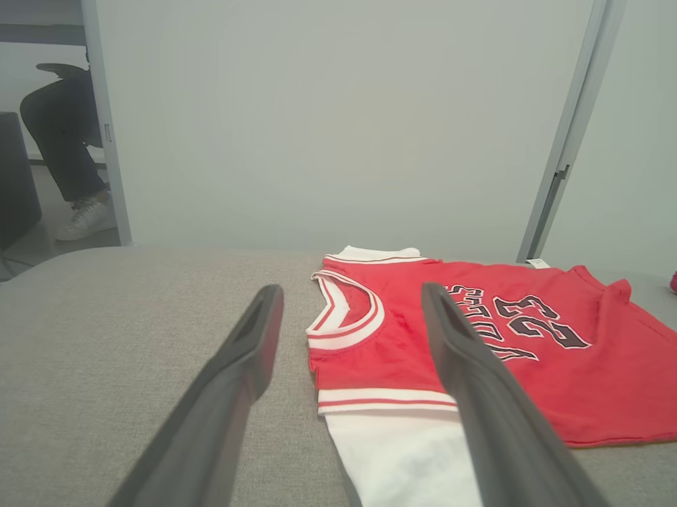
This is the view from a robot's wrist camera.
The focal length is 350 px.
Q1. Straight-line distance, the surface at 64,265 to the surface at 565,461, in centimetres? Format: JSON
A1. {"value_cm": 58.7}

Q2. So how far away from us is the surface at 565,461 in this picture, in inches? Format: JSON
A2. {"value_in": 2.0}

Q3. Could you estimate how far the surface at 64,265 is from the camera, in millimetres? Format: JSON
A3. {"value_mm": 476}

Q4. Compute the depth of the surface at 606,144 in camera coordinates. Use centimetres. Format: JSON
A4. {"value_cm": 77.1}

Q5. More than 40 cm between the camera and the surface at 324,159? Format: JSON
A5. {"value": true}

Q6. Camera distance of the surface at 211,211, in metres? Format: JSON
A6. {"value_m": 0.812}

